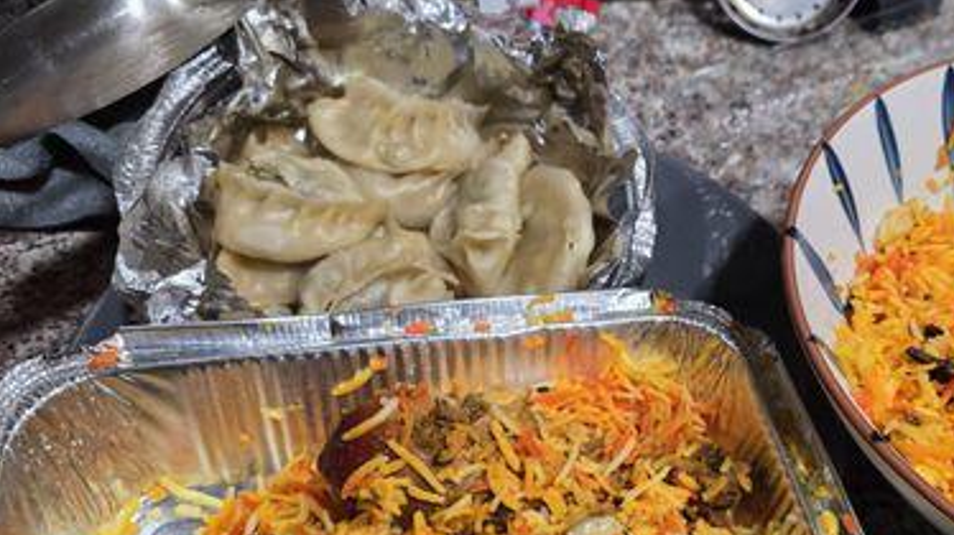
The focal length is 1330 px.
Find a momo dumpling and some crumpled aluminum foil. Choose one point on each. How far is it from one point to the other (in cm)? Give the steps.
Momo dumpling: at (396, 128), depth ≈ 55.9 cm
Crumpled aluminum foil: at (309, 67), depth ≈ 55.6 cm
Offset in the image plane ≈ 4.4 cm
Depth offset = 55.9 − 55.6 = 0.3 cm
Total distance = √(offset in the image plane² + depth offset²) = √(4.4² + 0.3²) = 4.4 cm
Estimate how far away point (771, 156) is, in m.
0.591
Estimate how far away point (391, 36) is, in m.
0.562
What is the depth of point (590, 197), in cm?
54.9
